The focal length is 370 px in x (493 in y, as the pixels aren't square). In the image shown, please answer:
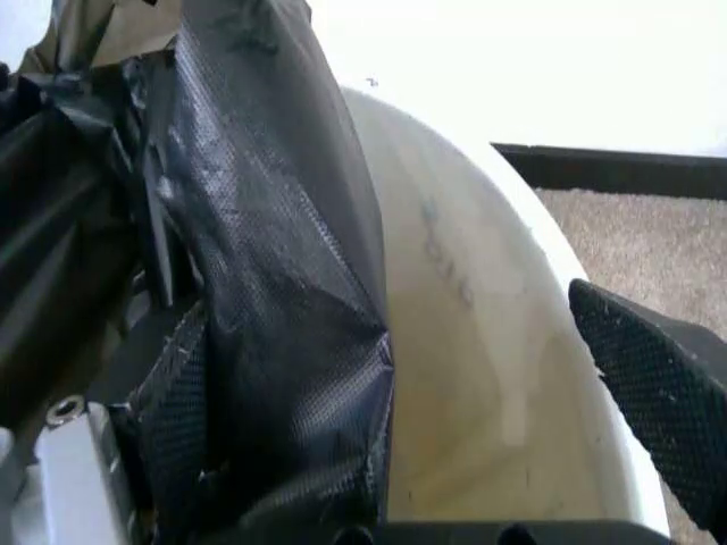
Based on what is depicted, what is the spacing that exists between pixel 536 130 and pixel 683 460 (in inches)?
16.53

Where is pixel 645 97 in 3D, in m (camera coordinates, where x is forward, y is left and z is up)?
(0.398, -0.313, 0.146)

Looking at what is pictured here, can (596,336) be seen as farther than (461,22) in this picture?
No

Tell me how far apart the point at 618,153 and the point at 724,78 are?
0.101 metres

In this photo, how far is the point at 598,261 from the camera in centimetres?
44.5

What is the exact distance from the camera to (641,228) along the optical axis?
1.519ft

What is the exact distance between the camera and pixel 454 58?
38.2cm

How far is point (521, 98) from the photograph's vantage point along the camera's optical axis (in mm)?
410

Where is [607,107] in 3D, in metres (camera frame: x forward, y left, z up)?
(0.410, -0.278, 0.142)

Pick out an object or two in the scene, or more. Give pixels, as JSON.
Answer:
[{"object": "garbage bag", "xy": [261, 261]}]

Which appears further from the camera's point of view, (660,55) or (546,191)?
(546,191)

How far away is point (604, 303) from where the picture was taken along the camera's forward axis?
9.9 centimetres

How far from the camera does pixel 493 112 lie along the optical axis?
42.5cm

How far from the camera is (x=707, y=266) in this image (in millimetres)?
445

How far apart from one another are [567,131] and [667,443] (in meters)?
0.427

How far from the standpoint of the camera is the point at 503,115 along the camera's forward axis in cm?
42.5

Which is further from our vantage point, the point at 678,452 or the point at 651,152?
the point at 651,152

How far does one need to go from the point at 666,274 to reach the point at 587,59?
8.82 inches
